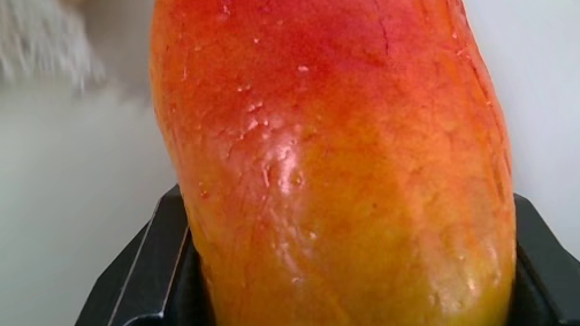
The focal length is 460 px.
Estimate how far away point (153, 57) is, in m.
0.068
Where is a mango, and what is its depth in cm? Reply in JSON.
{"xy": [337, 150], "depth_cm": 5.5}
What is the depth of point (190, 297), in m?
0.063
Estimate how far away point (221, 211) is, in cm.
5.8
